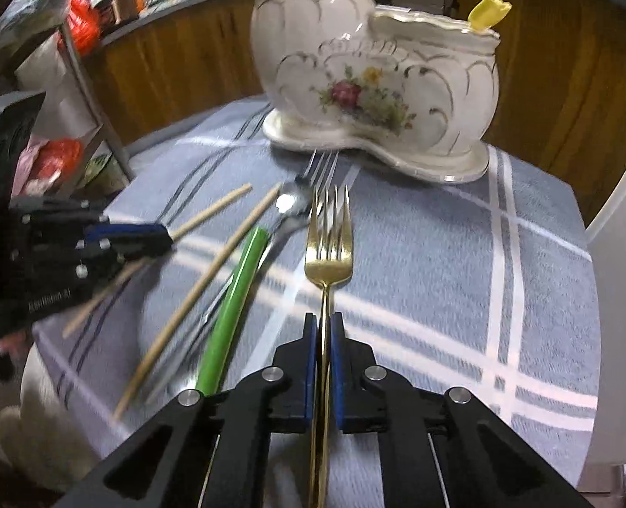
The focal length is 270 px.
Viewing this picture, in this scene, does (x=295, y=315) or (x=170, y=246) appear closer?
(x=295, y=315)

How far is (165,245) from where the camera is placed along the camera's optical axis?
160 millimetres

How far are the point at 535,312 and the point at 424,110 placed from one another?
5.22 inches

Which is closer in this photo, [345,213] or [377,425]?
[377,425]

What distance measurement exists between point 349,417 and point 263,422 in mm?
24

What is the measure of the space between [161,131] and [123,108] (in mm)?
298

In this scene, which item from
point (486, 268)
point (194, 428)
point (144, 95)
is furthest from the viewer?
point (144, 95)

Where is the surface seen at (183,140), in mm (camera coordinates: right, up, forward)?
(-145, 126, 255)

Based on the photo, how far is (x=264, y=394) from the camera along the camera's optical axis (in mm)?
70

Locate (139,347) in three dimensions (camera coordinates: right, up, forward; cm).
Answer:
(-10.3, -5.5, 12.7)

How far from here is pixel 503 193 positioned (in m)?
0.170

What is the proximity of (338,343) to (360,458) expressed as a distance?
56 millimetres

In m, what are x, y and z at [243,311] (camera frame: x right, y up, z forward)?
(-0.037, -0.030, 0.137)

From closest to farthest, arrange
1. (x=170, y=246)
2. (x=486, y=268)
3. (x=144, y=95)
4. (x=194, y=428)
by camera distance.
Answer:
(x=194, y=428) < (x=486, y=268) < (x=170, y=246) < (x=144, y=95)

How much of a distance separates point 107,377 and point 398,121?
0.773 feet

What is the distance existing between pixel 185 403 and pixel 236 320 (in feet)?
0.215

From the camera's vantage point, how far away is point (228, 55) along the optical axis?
3.474 feet

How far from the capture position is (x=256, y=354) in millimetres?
123

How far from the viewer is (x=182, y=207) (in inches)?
7.49

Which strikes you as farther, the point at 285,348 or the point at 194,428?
the point at 285,348

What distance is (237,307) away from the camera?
128mm

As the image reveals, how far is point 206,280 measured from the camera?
0.149 meters

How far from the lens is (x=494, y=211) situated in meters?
0.160
